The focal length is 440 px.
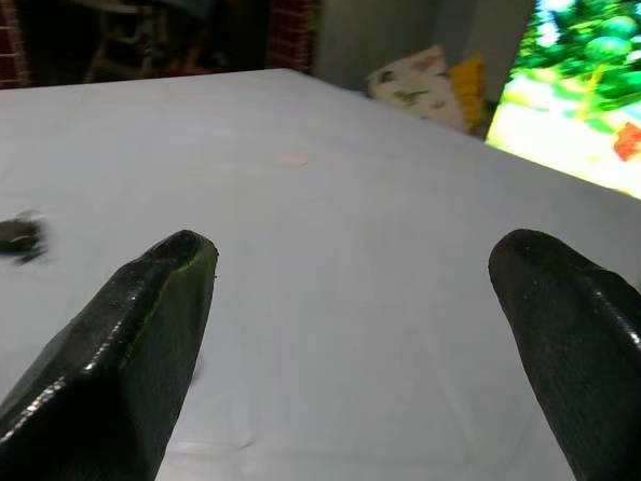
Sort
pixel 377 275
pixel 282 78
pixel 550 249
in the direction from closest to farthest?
pixel 550 249, pixel 377 275, pixel 282 78

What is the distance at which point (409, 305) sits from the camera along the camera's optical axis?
0.32 meters

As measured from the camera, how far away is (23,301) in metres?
0.27

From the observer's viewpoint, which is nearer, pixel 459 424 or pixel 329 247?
pixel 459 424

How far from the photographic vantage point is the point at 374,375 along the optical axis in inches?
10.13

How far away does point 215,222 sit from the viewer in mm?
380

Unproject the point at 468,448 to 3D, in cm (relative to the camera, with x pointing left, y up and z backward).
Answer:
(-7.6, -10.6, -22.4)

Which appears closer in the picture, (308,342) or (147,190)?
(308,342)

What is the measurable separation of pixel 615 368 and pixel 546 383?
0.02 meters

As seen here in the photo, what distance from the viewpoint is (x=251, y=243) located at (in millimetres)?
360

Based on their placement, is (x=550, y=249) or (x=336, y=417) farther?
(x=336, y=417)

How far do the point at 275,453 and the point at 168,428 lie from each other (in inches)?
5.79

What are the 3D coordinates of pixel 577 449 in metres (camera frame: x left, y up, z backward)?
(-0.042, -0.034, -0.071)

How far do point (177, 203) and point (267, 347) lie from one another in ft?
0.63

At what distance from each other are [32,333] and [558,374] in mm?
269

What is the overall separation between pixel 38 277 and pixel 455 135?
2.515 ft

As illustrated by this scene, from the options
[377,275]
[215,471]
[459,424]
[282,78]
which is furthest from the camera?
[282,78]

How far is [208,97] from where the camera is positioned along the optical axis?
2.620 ft

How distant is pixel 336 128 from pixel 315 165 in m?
0.28

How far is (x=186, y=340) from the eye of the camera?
82 millimetres

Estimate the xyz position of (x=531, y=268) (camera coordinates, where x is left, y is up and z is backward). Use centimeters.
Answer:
(-4.1, -0.5, -8.5)

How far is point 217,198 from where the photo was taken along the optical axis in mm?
417

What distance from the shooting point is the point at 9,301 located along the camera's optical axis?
26.7 centimetres
